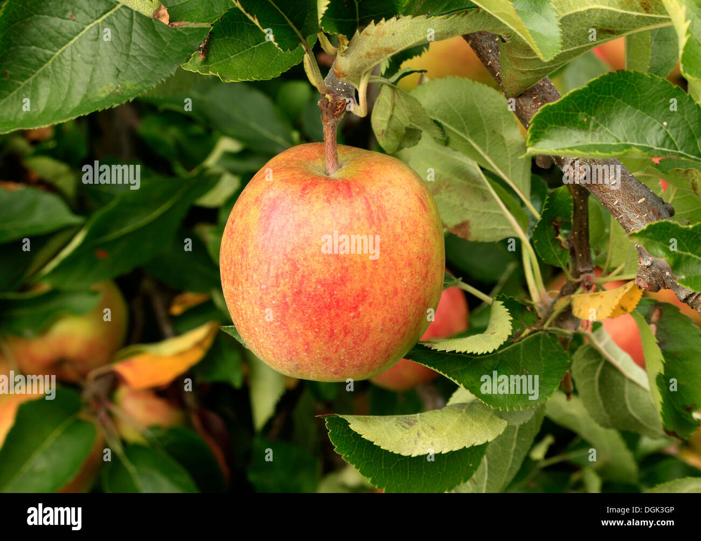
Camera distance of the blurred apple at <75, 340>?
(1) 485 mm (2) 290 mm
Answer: 1
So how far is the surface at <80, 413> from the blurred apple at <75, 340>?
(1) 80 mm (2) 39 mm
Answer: 2
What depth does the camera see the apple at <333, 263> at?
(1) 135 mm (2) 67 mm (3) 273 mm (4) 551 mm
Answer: 3
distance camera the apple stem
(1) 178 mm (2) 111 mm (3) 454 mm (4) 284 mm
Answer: 4
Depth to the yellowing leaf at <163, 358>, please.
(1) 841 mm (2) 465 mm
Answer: 2
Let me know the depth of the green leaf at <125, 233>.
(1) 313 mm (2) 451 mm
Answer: 2
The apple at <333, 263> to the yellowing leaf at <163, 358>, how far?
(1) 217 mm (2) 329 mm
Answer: 1
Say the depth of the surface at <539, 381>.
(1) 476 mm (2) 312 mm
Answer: 2
